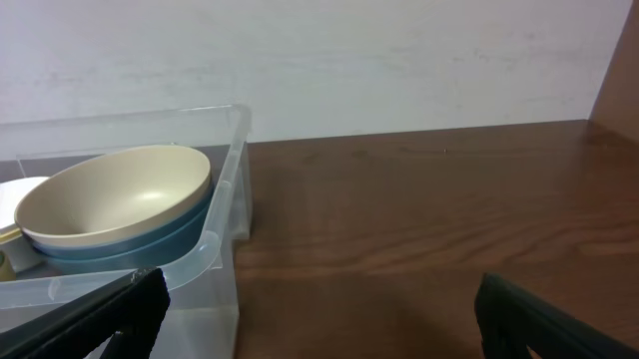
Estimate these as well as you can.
Q1. How far ahead of the fingertips is the container at (45, 146), measured along the gripper's pointing direction, in centimetres? Format: JSON
A1. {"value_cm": 29.2}

Q2. After a 20 cm push forward along its pointing axis, is the end effector still shy of the cream bowl at (132, 188)? Format: JSON
A2. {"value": true}

Q3. Looking at the image, is the container at (45, 146) situated on the gripper's left or right? Format: JSON
A3. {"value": "left"}

